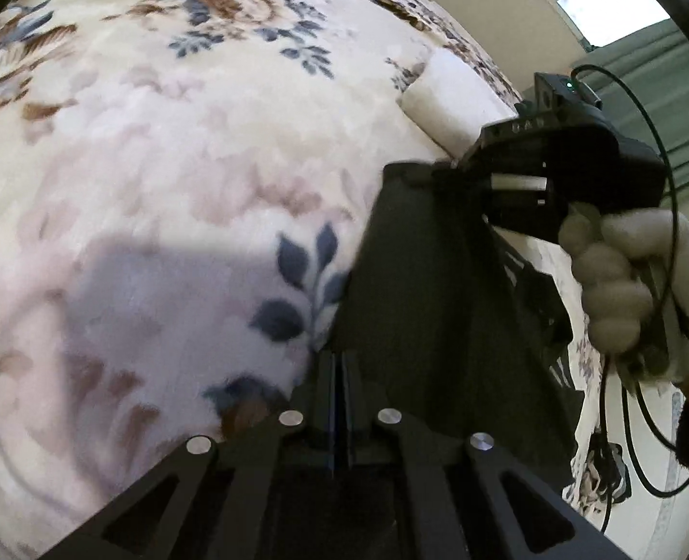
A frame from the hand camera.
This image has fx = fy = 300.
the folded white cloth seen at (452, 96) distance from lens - 24.7 centimetres
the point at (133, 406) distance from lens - 8.1 centimetres
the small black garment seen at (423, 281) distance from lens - 17.9 centimetres
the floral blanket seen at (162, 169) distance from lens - 10.9 centimetres
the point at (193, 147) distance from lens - 12.1 centimetres
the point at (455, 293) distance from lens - 19.0 centimetres
